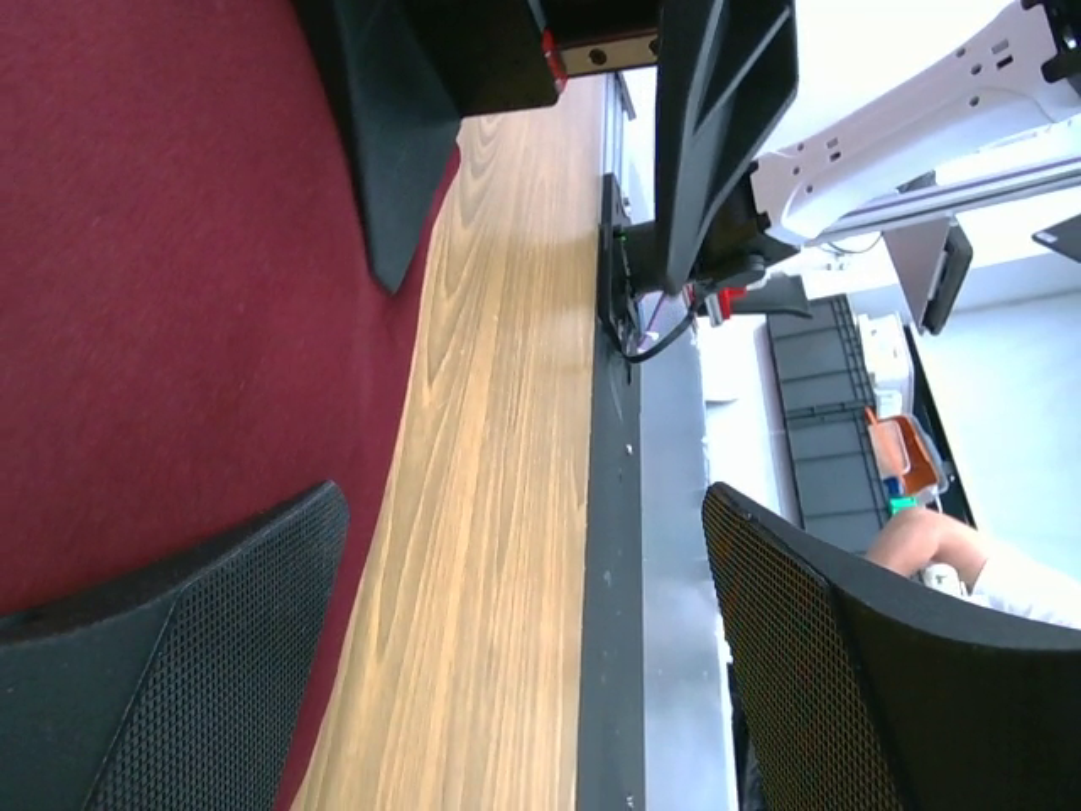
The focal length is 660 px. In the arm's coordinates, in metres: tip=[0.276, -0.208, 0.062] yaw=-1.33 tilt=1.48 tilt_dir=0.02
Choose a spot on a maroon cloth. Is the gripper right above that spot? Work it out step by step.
Maroon cloth: at (205, 347)
Where the gripper would land: (325, 515)
Error right in the picture ~ -0.048 m
Error up in the picture ~ 0.023 m
Picture right, in the arm's axes = (cos(yaw), sin(yaw)) = (cos(-1.33), sin(-1.33)) = (0.238, -0.971)
Picture up, in the arm's axes = (-sin(yaw), cos(yaw)) = (0.971, 0.238)
Move = error right * picture right + error up * picture up = -0.048 * (0.238, -0.971) + 0.023 * (0.971, 0.238) = (0.011, 0.052) m
New position = tip + move = (0.276, -0.208) + (0.011, 0.052) = (0.287, -0.156) m
Distance to move = sqrt(0.011**2 + 0.052**2) = 0.053 m
Lined up (within 0.02 m)? 0.053 >= 0.02, so no
